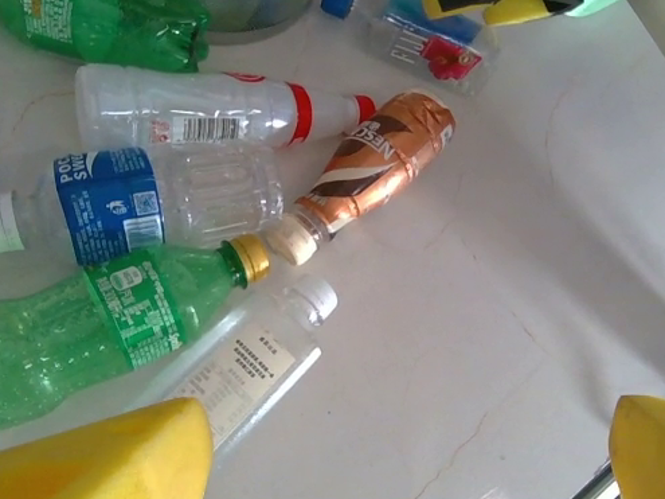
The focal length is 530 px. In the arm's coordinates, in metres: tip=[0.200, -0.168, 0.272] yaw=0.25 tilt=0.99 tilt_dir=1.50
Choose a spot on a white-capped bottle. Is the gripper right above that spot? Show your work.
White-capped bottle: at (241, 375)
Going straight down, the gripper lands at: (222, 472)
Gap right in the picture ≈ -0.004 m
Gap up in the picture ≈ 0.044 m
Picture right, in the arm's axes = (cos(yaw), sin(yaw)) = (cos(0.25), sin(0.25)) = (0.969, 0.247)
Picture up, in the arm's axes = (-sin(yaw), cos(yaw)) = (-0.247, 0.969)
Move = gap right × picture right + gap up × picture up = -0.004 × (0.969, 0.247) + 0.044 × (-0.247, 0.969) = (-0.015, 0.042) m
Target = tip + move = (0.200, -0.168) + (-0.015, 0.042) = (0.185, -0.126) m
Length of the move = √((-0.015)² + 0.042²) = 0.045 m
Lined up (within 0.02 m)? 0.045 ≥ 0.02, so no
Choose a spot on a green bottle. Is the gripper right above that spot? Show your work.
Green bottle: at (67, 7)
Going straight down, the gripper lands at: (222, 472)
Gap right in the picture ≈ -0.134 m
Gap up in the picture ≈ 0.253 m
Picture right, in the arm's axes = (cos(yaw), sin(yaw)) = (cos(0.25), sin(0.25)) = (0.969, 0.247)
Picture up, in the arm's axes = (-sin(yaw), cos(yaw)) = (-0.247, 0.969)
Move = gap right × picture right + gap up × picture up = -0.134 × (0.969, 0.247) + 0.253 × (-0.247, 0.969) = (-0.192, 0.212) m
Target = tip + move = (0.200, -0.168) + (-0.192, 0.212) = (0.008, 0.044) m
Length of the move = √((-0.192)² + 0.212²) = 0.286 m
Lined up (within 0.02 m)? 0.286 ≥ 0.02, so no
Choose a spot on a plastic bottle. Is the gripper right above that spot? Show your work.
Plastic bottle: at (129, 106)
Going straight down, the gripper lands at: (222, 472)
Gap right in the picture ≈ -0.087 m
Gap up in the picture ≈ 0.190 m
Picture right, in the arm's axes = (cos(yaw), sin(yaw)) = (cos(0.25), sin(0.25)) = (0.969, 0.247)
Picture up, in the arm's axes = (-sin(yaw), cos(yaw)) = (-0.247, 0.969)
Move = gap right × picture right + gap up × picture up = -0.087 × (0.969, 0.247) + 0.190 × (-0.247, 0.969) = (-0.131, 0.163) m
Target = tip + move = (0.200, -0.168) + (-0.131, 0.163) = (0.069, -0.005) m
Length of the move = √((-0.131)² + 0.163²) = 0.209 m
Lined up (within 0.02 m)? 0.209 ≥ 0.02, so no
